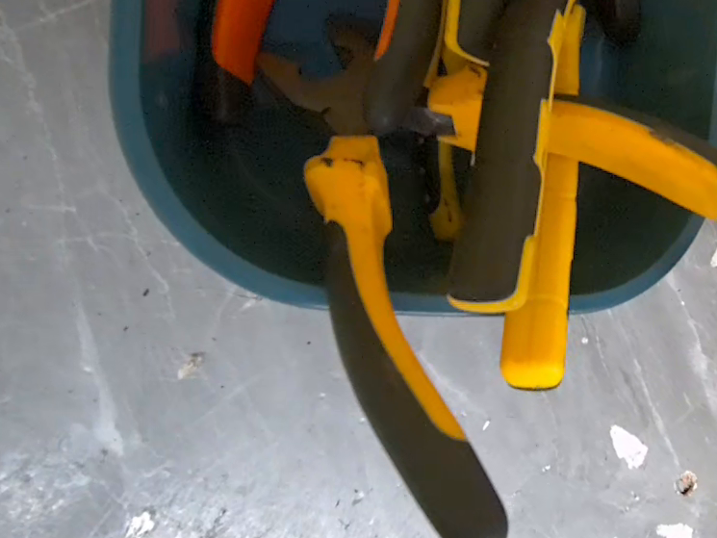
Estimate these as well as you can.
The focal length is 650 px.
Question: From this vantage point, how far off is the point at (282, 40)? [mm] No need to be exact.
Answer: roughly 224 mm

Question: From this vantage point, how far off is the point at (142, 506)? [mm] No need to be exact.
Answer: roughly 240 mm

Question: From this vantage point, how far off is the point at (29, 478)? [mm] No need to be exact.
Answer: roughly 236 mm

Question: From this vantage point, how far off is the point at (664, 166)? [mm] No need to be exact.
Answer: roughly 142 mm

